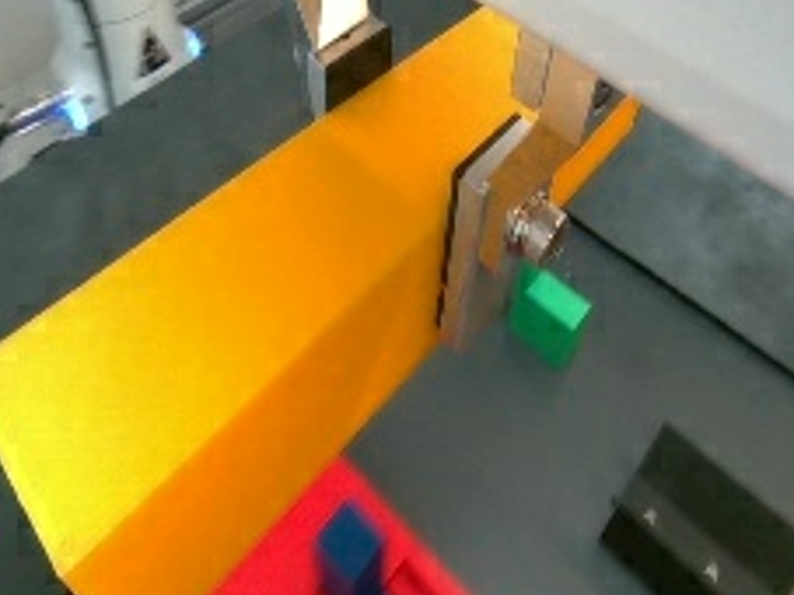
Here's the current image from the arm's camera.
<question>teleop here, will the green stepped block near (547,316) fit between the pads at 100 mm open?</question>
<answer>yes</answer>
